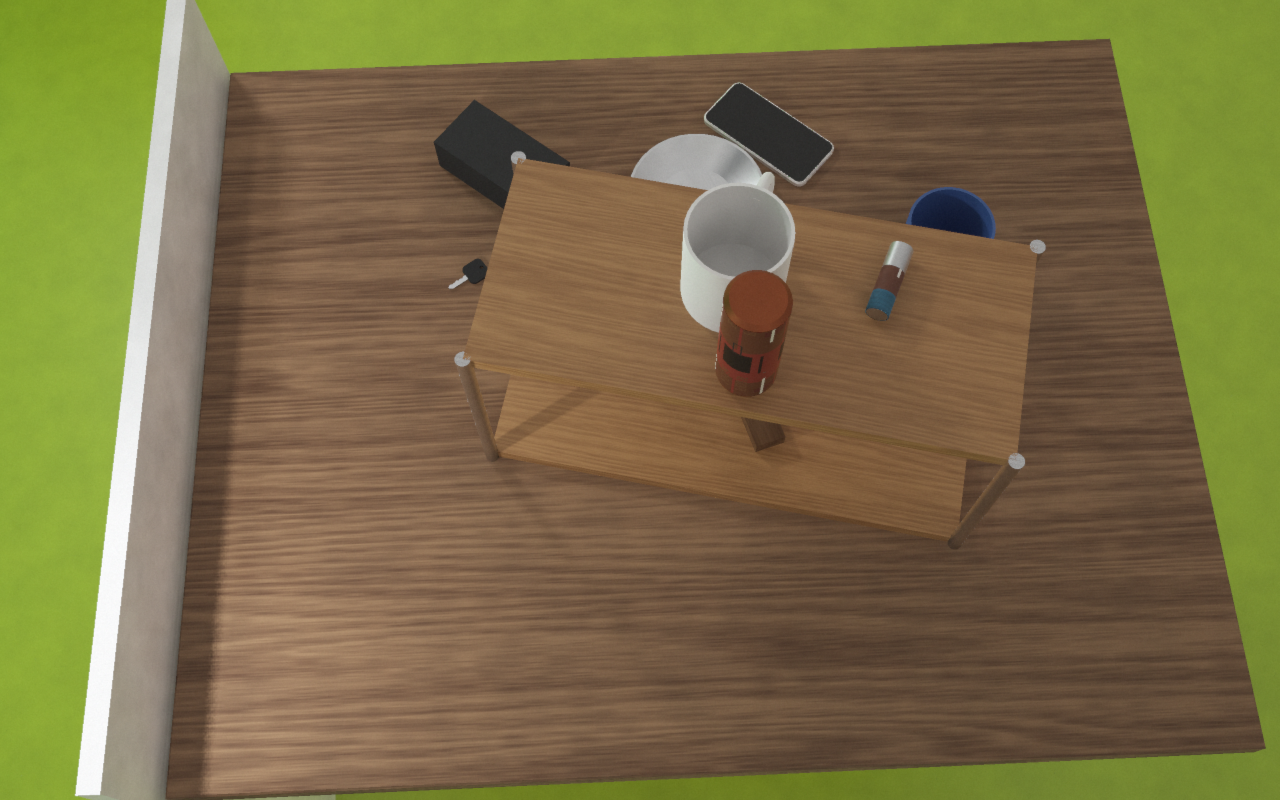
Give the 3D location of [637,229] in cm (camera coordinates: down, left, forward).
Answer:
(-15.2, 0.2, 118.0)

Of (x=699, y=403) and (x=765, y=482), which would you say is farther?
(x=765, y=482)

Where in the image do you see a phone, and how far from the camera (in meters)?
[768, 134], 1.490 meters

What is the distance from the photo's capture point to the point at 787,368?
44.37 inches

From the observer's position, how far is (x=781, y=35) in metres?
2.46

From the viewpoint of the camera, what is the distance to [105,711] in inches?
44.04

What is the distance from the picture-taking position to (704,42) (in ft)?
8.05

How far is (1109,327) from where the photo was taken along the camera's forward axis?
140.5 cm

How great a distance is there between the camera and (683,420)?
1.35 metres

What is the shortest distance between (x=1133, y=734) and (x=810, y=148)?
27.47 inches

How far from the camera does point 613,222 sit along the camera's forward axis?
1.18 meters

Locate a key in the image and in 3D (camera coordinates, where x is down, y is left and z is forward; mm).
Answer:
(472,273), at (-137, 181, 1429)

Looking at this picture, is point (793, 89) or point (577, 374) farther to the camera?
point (793, 89)

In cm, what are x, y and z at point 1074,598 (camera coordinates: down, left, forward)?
(19.4, -42.5, 129.3)

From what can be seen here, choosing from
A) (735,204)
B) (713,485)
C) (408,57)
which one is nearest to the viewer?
(735,204)

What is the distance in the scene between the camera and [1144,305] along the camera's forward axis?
141.5cm

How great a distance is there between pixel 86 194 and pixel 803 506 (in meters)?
1.60

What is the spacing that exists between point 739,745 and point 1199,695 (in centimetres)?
44.1

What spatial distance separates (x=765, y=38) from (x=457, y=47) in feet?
1.87
